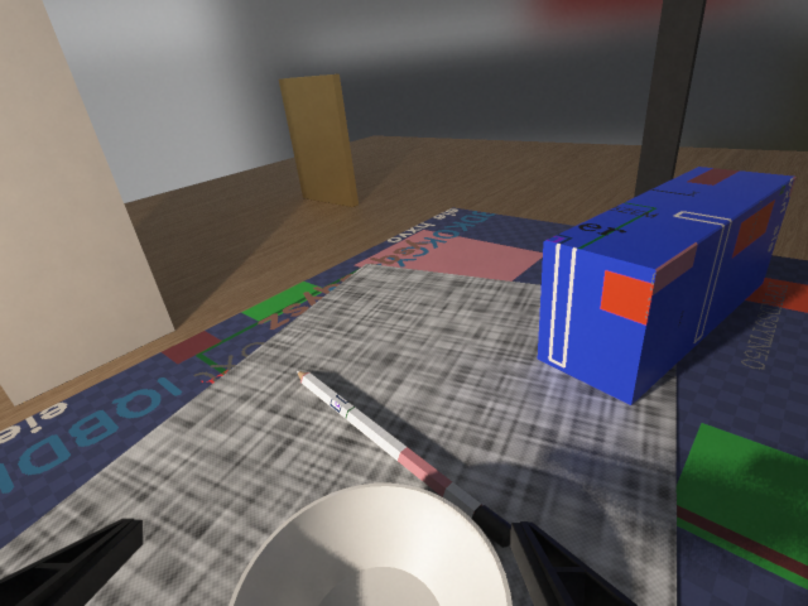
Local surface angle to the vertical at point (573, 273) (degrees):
0
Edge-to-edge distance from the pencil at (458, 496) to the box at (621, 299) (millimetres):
93
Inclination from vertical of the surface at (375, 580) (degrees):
90
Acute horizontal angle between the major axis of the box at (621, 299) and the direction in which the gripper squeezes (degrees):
39
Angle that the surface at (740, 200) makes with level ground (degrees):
0
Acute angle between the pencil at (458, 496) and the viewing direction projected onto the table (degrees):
39
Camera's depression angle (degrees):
29
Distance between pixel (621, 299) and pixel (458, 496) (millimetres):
110
